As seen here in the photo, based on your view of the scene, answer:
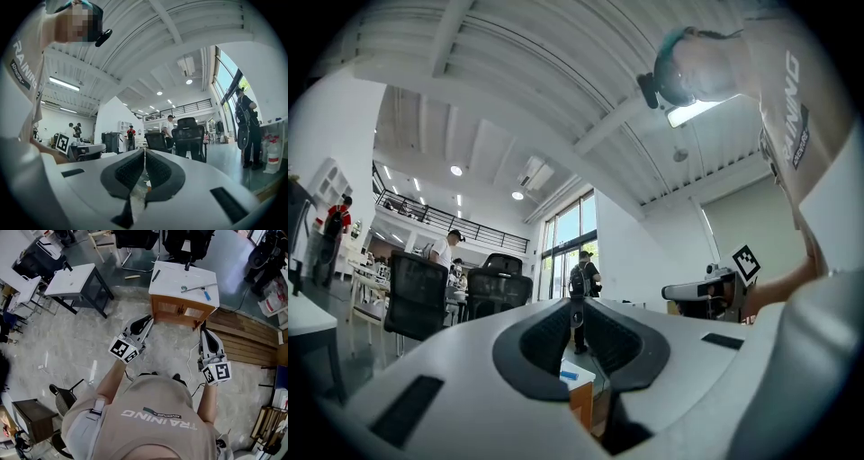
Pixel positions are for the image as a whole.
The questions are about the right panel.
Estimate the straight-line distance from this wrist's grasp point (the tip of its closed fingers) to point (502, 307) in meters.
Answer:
1.153

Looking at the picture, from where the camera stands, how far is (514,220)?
6.697 meters

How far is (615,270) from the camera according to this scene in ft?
9.441

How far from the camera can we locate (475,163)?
16.154 feet

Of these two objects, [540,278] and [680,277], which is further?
[540,278]

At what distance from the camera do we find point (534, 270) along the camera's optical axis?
18.002 feet

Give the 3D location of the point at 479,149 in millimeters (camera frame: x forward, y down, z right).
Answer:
(4390, -3376, -3913)

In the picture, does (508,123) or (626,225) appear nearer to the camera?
(508,123)

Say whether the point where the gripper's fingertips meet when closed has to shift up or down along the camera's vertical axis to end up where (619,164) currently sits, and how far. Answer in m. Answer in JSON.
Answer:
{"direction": "up", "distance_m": 1.049}

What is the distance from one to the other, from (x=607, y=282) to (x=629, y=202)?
1812 millimetres

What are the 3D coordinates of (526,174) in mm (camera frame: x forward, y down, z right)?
(4642, -2145, -1803)

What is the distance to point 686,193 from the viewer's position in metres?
2.095

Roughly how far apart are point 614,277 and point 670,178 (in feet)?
7.480

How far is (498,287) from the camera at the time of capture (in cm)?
93.1

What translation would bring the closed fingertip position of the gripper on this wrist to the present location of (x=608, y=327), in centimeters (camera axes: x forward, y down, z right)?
(-3.9, 0.4, 1.2)

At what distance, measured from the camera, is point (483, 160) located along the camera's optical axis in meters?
4.865

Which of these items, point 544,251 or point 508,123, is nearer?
point 508,123

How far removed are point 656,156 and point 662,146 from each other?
0.162 m

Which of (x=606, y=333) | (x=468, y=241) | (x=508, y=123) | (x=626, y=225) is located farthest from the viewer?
(x=468, y=241)

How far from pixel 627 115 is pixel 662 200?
1906mm

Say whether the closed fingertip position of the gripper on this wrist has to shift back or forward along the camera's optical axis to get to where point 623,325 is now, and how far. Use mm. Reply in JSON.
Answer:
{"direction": "back", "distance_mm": 49}

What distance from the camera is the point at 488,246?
216.16 inches

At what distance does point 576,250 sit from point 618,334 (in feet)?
14.919

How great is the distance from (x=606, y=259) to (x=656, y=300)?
1424mm

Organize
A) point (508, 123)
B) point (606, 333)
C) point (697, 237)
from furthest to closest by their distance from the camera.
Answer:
point (697, 237)
point (508, 123)
point (606, 333)

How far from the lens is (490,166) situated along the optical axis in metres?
5.196

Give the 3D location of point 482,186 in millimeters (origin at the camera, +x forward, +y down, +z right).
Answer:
(5745, -2227, -4505)
